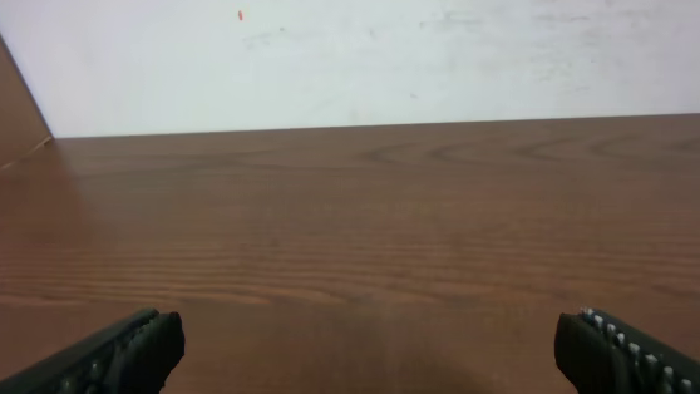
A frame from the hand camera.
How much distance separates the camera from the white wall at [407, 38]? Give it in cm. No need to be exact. 54
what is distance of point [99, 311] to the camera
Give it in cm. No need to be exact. 34
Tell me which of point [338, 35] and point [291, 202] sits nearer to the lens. point [291, 202]
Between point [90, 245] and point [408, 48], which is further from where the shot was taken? point [408, 48]
